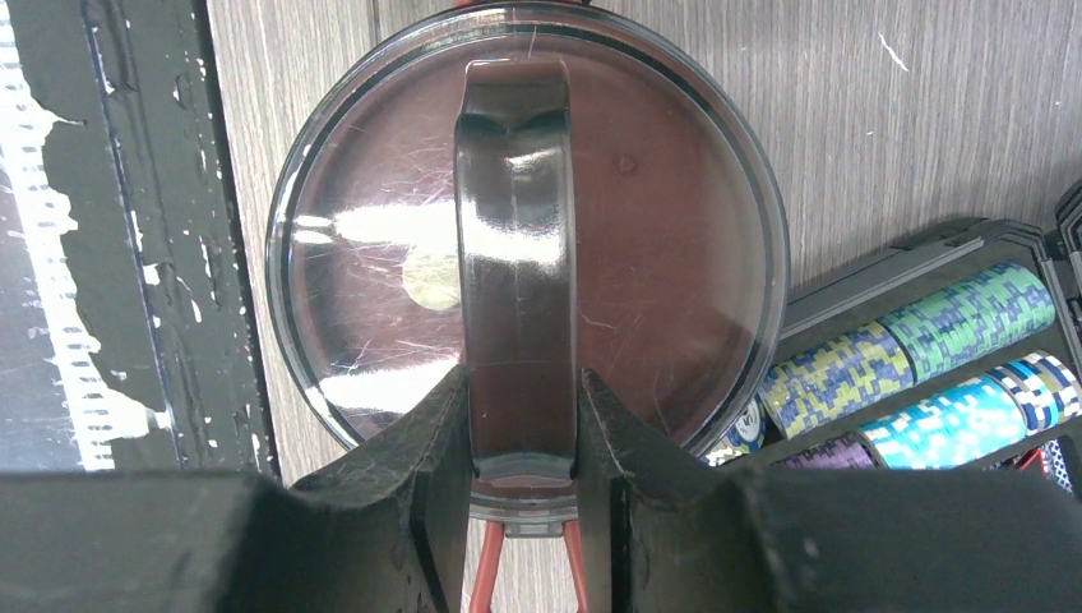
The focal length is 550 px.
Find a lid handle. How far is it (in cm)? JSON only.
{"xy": [512, 128], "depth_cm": 11.2}
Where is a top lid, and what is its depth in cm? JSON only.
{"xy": [681, 254], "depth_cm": 15.0}
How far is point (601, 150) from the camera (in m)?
0.142
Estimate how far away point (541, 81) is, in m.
0.124
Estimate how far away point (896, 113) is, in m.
0.302
